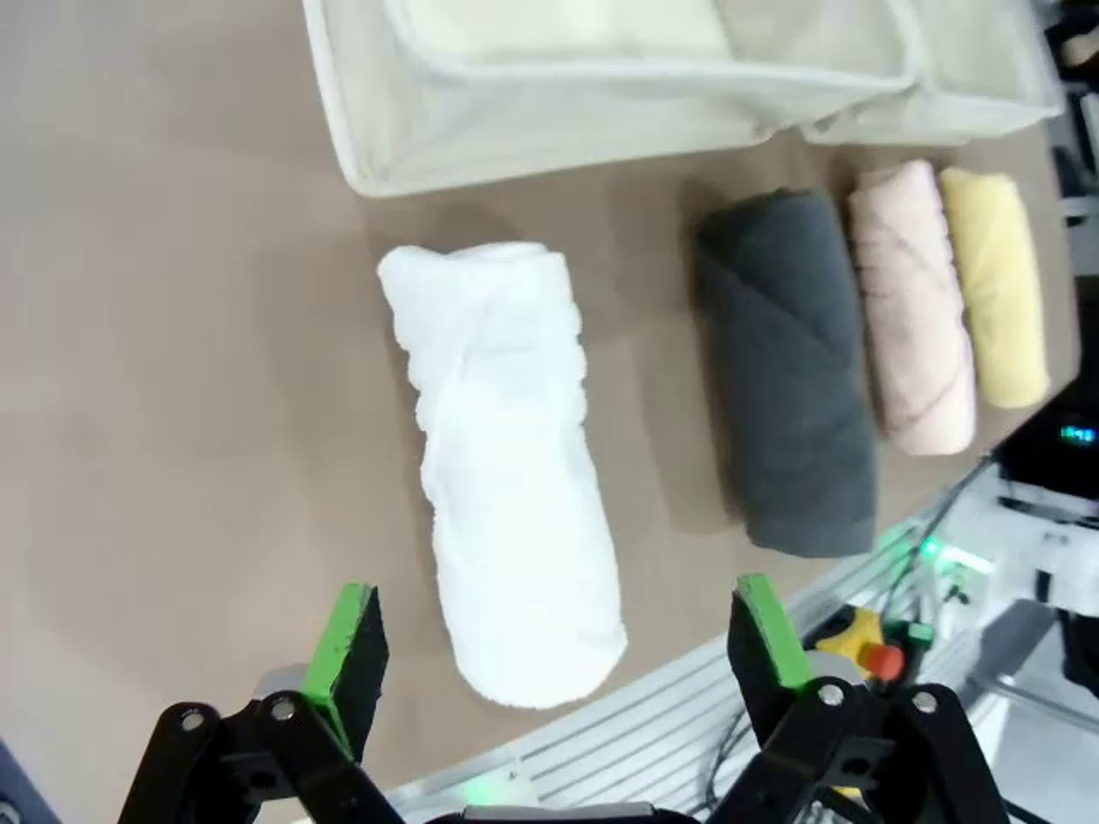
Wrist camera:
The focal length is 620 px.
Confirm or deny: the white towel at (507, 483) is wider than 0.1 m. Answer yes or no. no
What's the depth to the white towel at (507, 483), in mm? 253 mm
